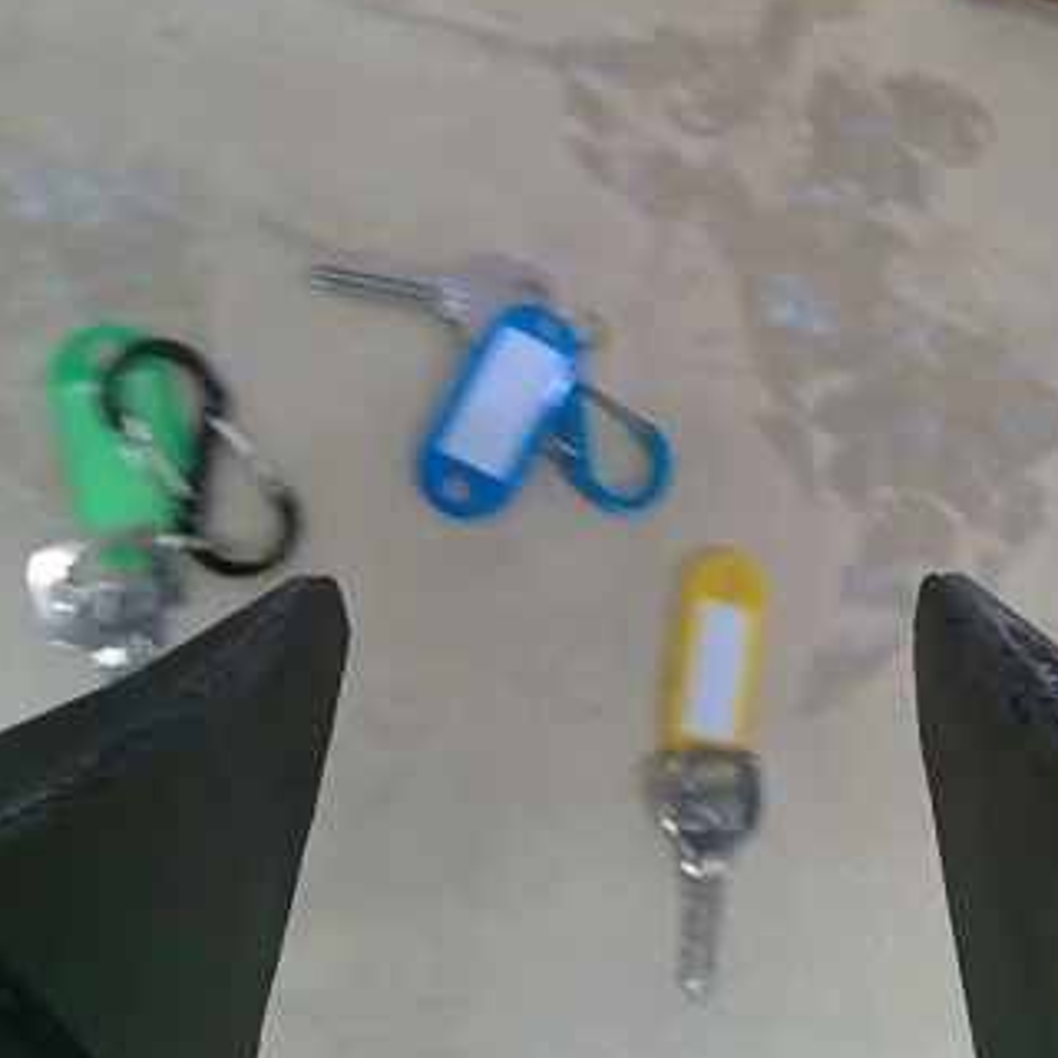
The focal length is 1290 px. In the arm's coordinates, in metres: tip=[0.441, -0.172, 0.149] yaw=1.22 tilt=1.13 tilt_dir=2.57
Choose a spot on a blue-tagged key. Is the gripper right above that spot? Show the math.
Blue-tagged key: at (517, 381)
Spot straight below the gripper: (380, 656)
Gap right in the image ~ 0.023 m
Gap up in the image ~ 0.057 m
Image right, in the arm's axes = (cos(yaw), sin(yaw)) = (cos(1.22), sin(1.22)) = (0.344, 0.939)
Image up, in the arm's axes = (-sin(yaw), cos(yaw)) = (-0.939, 0.344)
Move = gap right * image right + gap up * image up = 0.023 * (0.344, 0.939) + 0.057 * (-0.939, 0.344) = (-0.046, 0.041) m
Goal = tip + move = (0.441, -0.172) + (-0.046, 0.041) = (0.395, -0.131) m
Length of the move = sqrt((-0.046)**2 + 0.041**2) = 0.062 m
Lined up (within 0.02 m)? 0.062 >= 0.02, so no
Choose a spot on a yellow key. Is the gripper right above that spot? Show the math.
Yellow key: at (722, 603)
Spot straight below the gripper: (380, 656)
Gap right in the image ~ 0.076 m
Gap up in the image ~ 0.013 m
Image right, in the arm's axes = (cos(yaw), sin(yaw)) = (cos(1.22), sin(1.22)) = (0.344, 0.939)
Image up, in the arm's axes = (-sin(yaw), cos(yaw)) = (-0.939, 0.344)
Move = gap right * image right + gap up * image up = 0.076 * (0.344, 0.939) + 0.013 * (-0.939, 0.344) = (0.014, 0.076) m
Goal = tip + move = (0.441, -0.172) + (0.014, 0.076) = (0.455, -0.096) m
Length of the move = sqrt(0.014**2 + 0.076**2) = 0.077 m
Lined up (within 0.02 m)? 0.077 >= 0.02, so no
